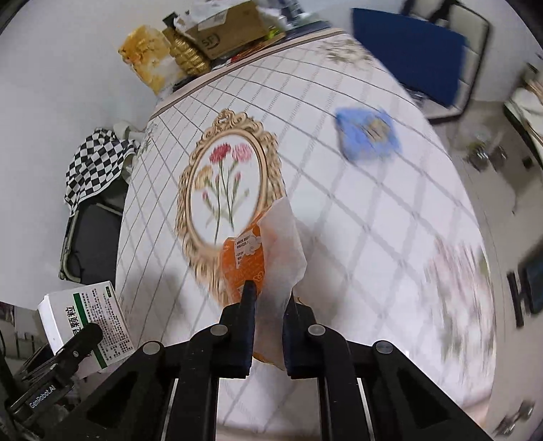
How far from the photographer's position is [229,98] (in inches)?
17.67

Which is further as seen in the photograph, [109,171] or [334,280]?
[109,171]

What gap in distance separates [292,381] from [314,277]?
0.134 m

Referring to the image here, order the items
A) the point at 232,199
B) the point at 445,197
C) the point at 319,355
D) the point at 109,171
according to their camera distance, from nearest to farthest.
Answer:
the point at 319,355 → the point at 445,197 → the point at 232,199 → the point at 109,171

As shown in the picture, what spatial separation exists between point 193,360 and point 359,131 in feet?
1.092

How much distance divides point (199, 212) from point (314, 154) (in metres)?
0.207

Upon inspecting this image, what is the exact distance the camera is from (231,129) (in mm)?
400

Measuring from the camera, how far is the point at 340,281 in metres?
0.238

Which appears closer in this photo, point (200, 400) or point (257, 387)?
point (200, 400)

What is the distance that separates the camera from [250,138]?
37.0 cm

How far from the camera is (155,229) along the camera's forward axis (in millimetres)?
393

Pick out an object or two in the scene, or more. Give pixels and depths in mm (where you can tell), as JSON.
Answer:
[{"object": "blue wrapper", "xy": [369, 132], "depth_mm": 284}, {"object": "orange snack wrapper", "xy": [258, 252]}, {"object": "blue chair", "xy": [408, 52]}]

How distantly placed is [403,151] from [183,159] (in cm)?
40.9

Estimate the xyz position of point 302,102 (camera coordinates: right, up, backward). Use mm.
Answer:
(57, 211, -354)

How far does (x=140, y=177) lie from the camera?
1.607ft

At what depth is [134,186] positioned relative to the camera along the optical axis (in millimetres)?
489

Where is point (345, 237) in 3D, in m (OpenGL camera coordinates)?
(0.088, -0.019, -0.253)

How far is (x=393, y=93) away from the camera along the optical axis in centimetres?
29.0
